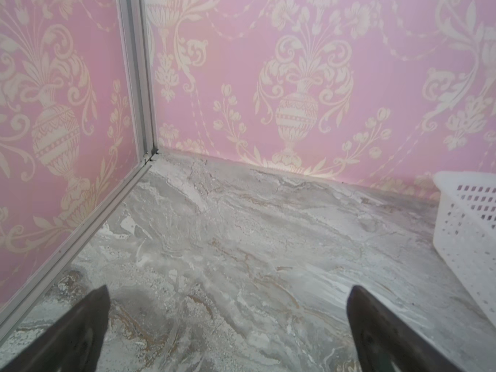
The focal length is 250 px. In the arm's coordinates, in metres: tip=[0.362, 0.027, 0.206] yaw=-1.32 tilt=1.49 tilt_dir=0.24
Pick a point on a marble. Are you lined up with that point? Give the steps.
Marble: at (229, 255)
Going straight down, the gripper lands: below the image
Gap right in the image ≈ 0.025 m
Gap up in the image ≈ 0.176 m
Image right, in the arm's axes = (cos(yaw), sin(yaw)) = (cos(-1.32), sin(-1.32)) = (0.248, -0.969)
Image up, in the arm's axes = (-sin(yaw), cos(yaw)) = (0.969, 0.248)
Move = gap right · image right + gap up · image up = 0.025 · (0.248, -0.969) + 0.176 · (0.969, 0.248) = (0.177, 0.019) m
New position = tip + move = (0.362, 0.027) + (0.177, 0.019) = (0.539, 0.046) m
Length of the move = √(0.177² + 0.019²) = 0.178 m
Lined up (within 0.02 m)? 0.178 ≥ 0.02, so no
